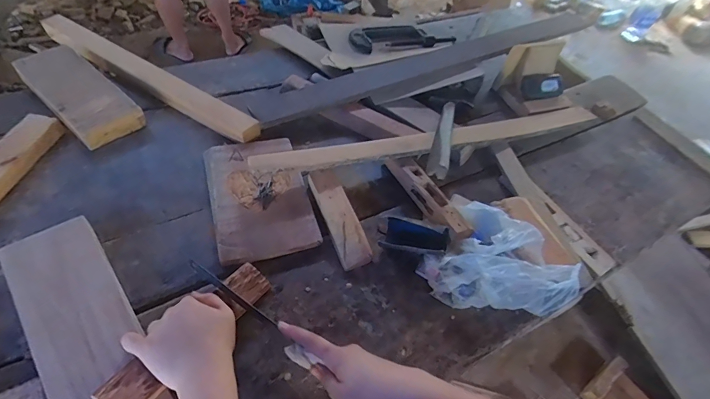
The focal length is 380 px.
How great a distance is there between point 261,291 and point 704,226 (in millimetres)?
2165

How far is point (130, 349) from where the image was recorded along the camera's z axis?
41.2 cm

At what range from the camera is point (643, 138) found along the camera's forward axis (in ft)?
3.031

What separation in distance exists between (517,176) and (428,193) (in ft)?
0.705

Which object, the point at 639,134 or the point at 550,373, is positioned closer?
the point at 639,134

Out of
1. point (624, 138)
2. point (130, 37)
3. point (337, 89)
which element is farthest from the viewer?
point (130, 37)

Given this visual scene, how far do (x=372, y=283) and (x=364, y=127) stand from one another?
0.327 m

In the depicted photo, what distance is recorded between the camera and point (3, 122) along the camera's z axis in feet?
2.253

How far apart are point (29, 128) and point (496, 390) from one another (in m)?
1.350

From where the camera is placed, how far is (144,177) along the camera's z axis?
2.076 ft

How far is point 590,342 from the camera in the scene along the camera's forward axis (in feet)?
4.465

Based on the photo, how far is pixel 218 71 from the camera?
84.4 cm

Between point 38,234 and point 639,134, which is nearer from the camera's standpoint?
point 38,234

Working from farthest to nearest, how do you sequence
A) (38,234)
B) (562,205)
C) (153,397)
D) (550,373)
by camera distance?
(550,373) → (562,205) → (38,234) → (153,397)

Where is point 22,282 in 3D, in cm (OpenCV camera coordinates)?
(-40.6, 10.1, 46.2)

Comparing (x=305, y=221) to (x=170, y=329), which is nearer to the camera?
(x=170, y=329)

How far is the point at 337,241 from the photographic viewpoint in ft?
1.911

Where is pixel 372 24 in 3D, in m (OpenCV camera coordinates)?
(0.109, -1.109, 2.395)

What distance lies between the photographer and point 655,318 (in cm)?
134.3

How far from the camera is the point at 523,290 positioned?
518 mm

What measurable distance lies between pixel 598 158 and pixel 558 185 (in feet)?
0.543

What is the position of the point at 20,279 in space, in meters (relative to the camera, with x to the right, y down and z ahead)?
(-0.410, 0.098, 0.463)

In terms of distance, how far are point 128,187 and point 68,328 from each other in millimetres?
247
